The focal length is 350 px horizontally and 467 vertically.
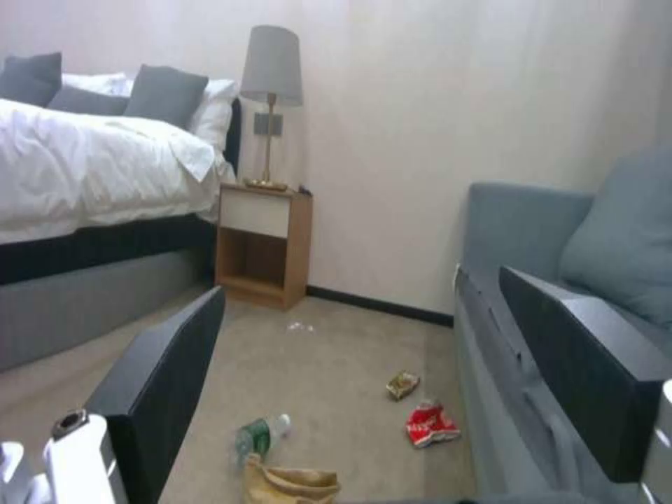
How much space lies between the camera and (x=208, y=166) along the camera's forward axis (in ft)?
4.80

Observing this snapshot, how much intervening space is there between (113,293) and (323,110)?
3.952 feet

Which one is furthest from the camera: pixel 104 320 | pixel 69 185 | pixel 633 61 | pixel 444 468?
pixel 633 61

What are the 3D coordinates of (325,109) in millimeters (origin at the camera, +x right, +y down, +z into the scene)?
(-57, -565, 1889)

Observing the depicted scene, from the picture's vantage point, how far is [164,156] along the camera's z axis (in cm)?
138.3

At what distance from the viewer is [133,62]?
2158 mm

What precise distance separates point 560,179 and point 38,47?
128.65 inches

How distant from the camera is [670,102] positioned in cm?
145.6

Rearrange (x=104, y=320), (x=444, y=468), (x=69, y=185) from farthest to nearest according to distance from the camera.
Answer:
1. (x=104, y=320)
2. (x=69, y=185)
3. (x=444, y=468)

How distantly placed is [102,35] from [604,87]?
111.58 inches

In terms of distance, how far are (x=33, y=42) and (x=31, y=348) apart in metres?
2.21

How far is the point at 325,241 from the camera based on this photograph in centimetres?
194.6

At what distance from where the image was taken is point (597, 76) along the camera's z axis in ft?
5.06

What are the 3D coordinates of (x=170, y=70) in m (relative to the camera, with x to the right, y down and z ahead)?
(-0.856, -0.684, 1.768)

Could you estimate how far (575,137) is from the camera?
62.60 inches

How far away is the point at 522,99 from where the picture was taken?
163.2 cm

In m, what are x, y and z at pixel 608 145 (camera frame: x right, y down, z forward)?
(1.244, -0.348, 1.558)

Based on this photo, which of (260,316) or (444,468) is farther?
(260,316)

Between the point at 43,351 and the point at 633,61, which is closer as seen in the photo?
the point at 43,351

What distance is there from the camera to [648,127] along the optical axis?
4.965ft

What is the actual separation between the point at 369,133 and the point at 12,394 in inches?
62.00

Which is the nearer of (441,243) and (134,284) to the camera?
(134,284)

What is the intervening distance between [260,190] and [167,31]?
110.3 cm
